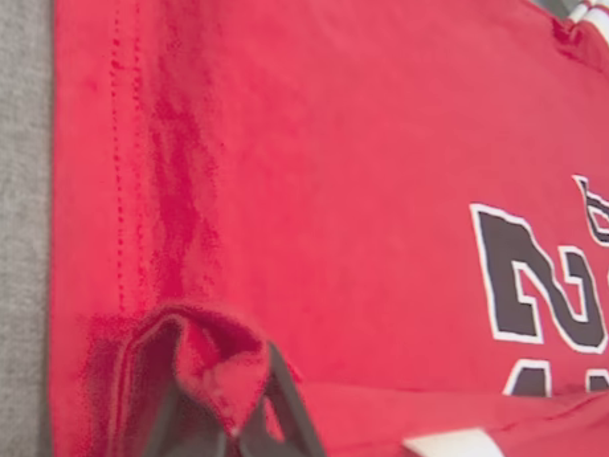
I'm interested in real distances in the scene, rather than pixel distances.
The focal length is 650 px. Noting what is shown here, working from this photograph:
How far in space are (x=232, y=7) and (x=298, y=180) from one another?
39mm

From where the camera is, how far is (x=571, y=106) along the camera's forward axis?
0.294 meters

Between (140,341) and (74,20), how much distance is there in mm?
65

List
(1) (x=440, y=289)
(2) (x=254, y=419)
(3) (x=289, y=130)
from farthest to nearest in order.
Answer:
(1) (x=440, y=289), (3) (x=289, y=130), (2) (x=254, y=419)

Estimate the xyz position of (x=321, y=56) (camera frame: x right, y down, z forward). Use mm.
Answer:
(4, -43, 168)

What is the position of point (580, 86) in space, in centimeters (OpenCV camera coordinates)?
(12.3, -6.3, 31.1)

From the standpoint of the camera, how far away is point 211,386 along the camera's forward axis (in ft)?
0.277

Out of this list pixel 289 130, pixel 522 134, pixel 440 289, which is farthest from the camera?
pixel 522 134

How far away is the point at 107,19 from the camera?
131 mm

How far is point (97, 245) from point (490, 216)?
0.138m

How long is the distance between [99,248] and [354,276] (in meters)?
0.064

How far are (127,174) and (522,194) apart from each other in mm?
156

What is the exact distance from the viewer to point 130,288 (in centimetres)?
11.4

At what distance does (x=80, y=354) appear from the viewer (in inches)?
4.16

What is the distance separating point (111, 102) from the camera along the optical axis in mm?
126

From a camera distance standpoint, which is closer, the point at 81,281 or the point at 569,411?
the point at 81,281

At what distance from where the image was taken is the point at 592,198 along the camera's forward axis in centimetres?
27.9

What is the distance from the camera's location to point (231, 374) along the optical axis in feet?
0.283

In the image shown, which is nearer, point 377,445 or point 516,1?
point 377,445

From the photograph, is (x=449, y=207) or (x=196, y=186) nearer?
(x=196, y=186)

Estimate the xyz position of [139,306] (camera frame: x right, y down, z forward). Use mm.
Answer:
(-29, 14, 114)

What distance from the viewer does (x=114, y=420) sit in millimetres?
103

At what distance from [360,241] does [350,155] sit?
2.3 centimetres
